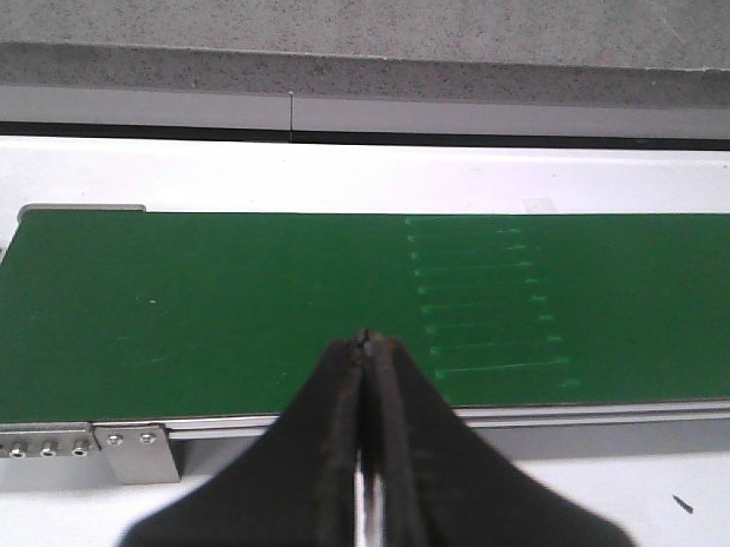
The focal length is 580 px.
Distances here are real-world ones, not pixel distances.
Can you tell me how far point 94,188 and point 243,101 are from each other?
14.9 centimetres

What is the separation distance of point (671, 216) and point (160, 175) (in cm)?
41.2

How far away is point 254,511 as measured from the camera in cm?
6.4

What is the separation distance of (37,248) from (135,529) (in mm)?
349

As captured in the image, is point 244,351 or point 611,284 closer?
point 244,351

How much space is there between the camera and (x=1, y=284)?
1.110 feet

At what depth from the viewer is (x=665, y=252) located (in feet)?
1.306

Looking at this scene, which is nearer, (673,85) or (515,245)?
(515,245)

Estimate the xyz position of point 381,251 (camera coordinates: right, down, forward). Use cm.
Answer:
(1.1, -1.4, 38.1)

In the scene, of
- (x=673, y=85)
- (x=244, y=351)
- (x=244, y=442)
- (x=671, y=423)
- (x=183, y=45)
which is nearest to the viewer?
(x=244, y=351)

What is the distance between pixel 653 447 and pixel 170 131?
1.553 feet

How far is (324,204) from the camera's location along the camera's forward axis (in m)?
0.501

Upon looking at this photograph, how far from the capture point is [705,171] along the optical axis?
0.579 meters

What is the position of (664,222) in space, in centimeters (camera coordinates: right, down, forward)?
(21.4, -3.7, 41.6)

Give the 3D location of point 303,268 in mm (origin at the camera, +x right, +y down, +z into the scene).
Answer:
(-39, -3, 366)

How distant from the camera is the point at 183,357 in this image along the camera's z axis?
317mm

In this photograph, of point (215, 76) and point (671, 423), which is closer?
point (671, 423)

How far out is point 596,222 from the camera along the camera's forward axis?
41.3cm

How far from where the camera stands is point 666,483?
366 mm

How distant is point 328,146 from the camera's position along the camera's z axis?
21.76 inches

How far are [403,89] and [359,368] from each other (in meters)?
0.448

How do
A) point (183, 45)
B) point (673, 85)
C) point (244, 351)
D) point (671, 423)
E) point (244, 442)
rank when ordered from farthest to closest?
point (673, 85) > point (183, 45) > point (671, 423) > point (244, 442) > point (244, 351)

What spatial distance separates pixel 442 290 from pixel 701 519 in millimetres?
202
